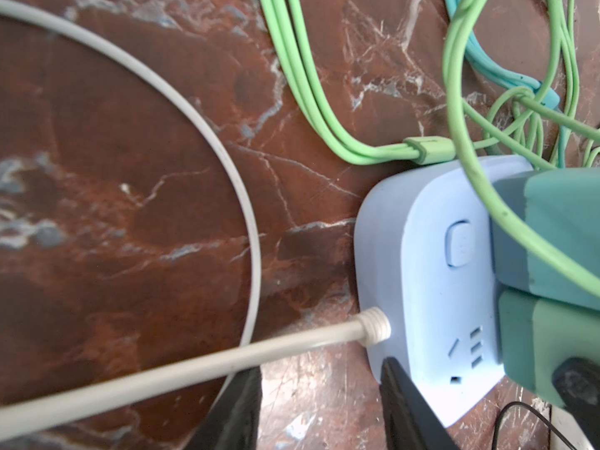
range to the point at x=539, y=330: 9.8 cm
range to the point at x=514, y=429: 21.3 cm
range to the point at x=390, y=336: 10.0 cm
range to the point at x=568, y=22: 18.8 cm
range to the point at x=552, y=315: 9.3 cm
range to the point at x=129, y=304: 8.2 cm
